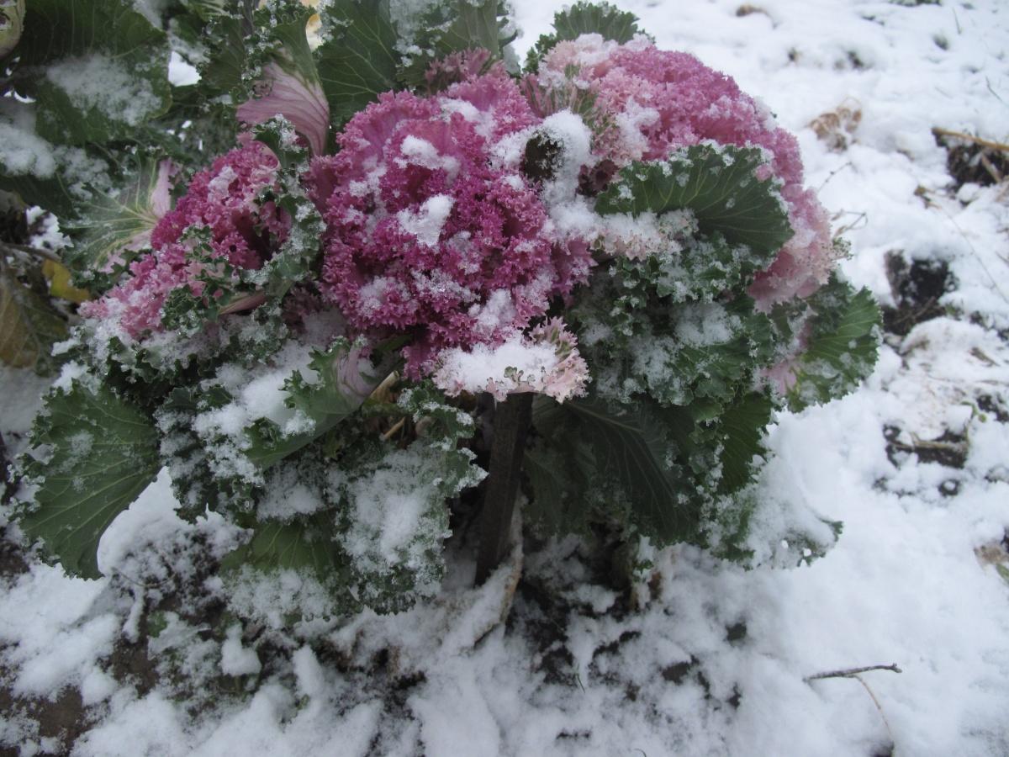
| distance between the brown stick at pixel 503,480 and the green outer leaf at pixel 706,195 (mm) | 229 |
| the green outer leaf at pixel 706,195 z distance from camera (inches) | 19.4 |
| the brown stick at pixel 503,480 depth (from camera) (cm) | 61.9 |
